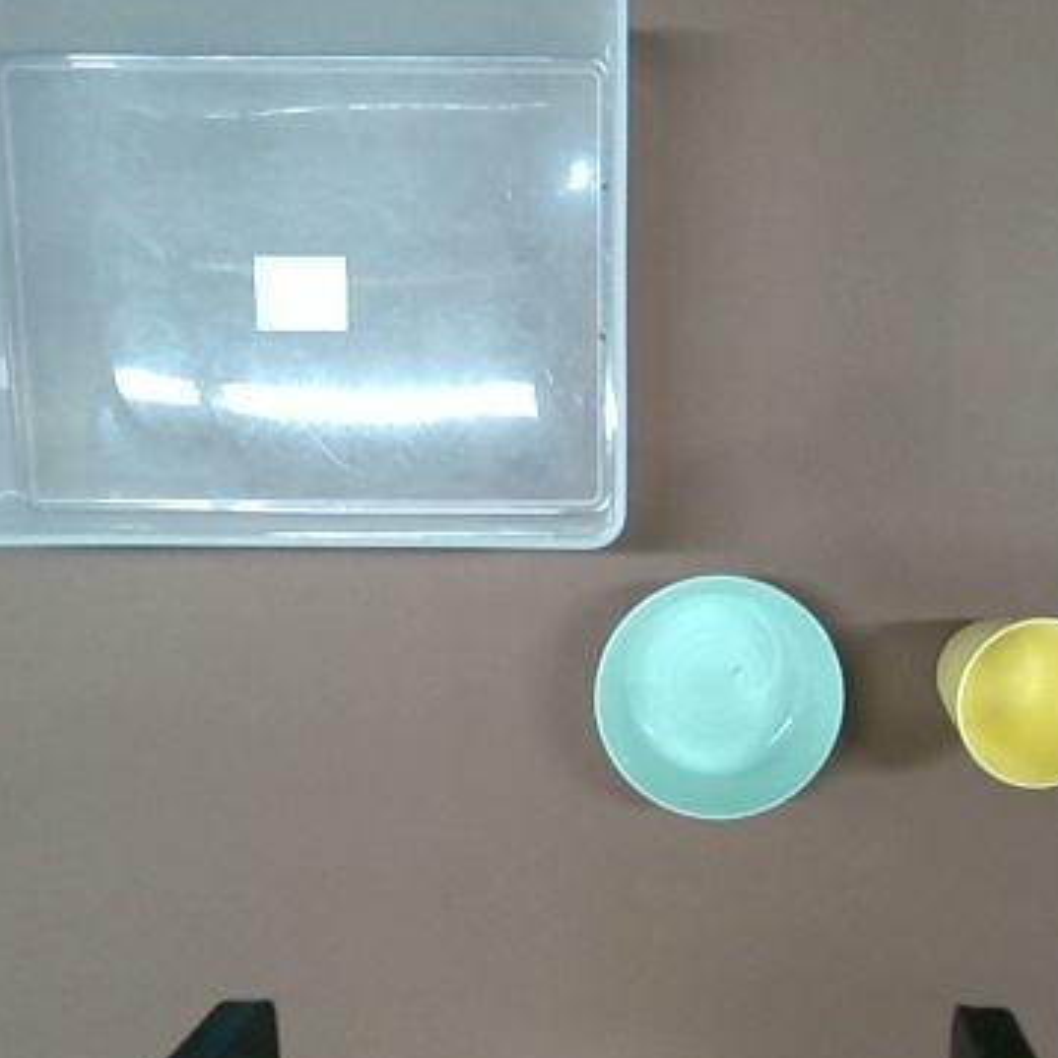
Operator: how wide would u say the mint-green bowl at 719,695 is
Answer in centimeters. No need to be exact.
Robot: My estimate is 12 centimeters.
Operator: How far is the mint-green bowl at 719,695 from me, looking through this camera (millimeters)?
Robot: It's about 591 millimeters away.
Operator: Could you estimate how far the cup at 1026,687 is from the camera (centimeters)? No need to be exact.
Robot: The camera is 57 centimeters from the cup at 1026,687.
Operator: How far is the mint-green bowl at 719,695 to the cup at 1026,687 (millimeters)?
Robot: Looks like 155 millimeters.
